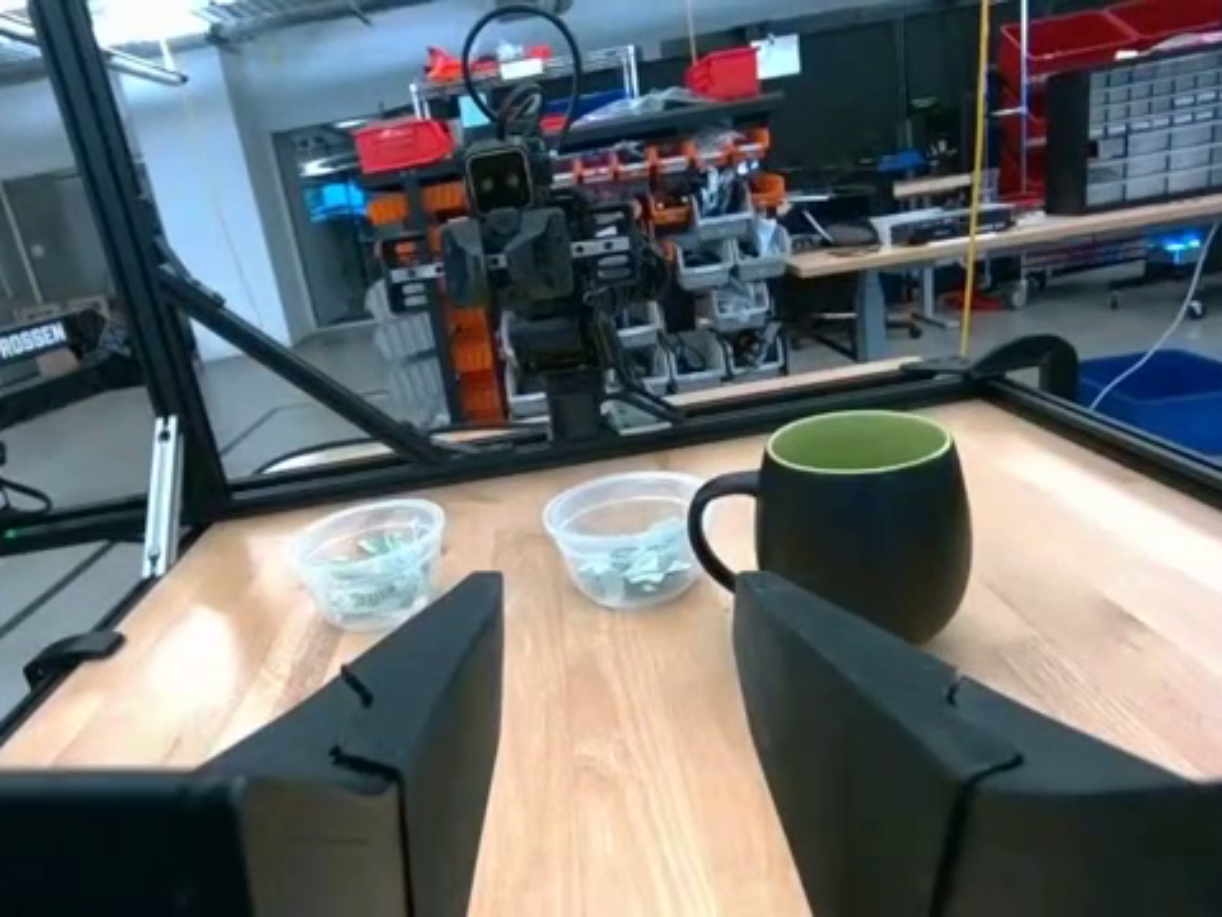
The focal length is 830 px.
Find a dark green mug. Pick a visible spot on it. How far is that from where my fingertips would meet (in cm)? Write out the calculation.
Where the fingertips would meet: pixel (616, 604), depth ≈ 10.9 cm
Dark green mug: pixel (856, 485), depth ≈ 36.1 cm
Ahead = object depth − fingertip depth = 36.1 − 10.9 = 25.2 cm
Right of the fingertips ≈ 13.0 cm
Down from the fingertips ≈ -0.9 cm
Distance = √(ahead² + right² + down²) = √(25.2² + 13.0² + (-0.9)²) = 28.4 cm
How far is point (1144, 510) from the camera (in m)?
0.493
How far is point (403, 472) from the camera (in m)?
0.762
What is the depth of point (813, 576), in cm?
38.1
